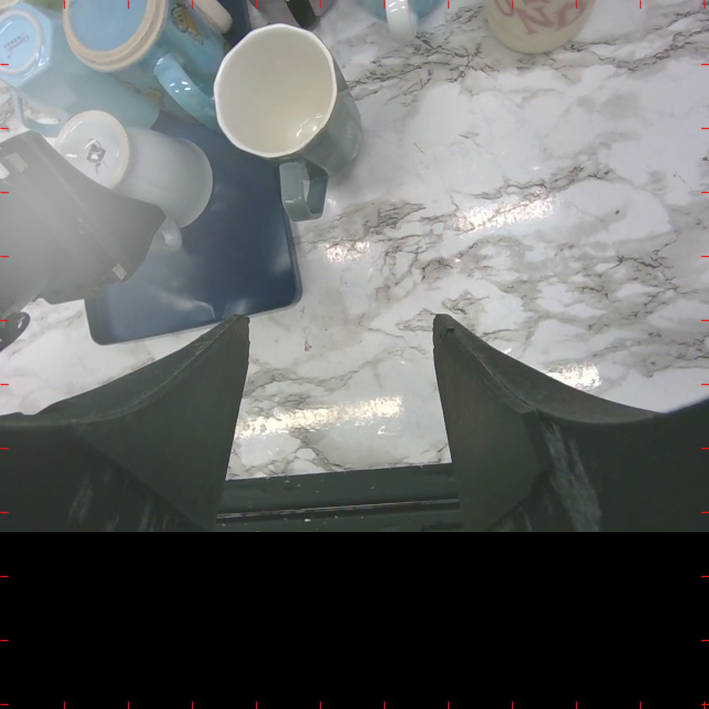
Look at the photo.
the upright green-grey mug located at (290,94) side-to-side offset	3.8 centimetres to the left
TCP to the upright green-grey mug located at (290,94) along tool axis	20.1 centimetres
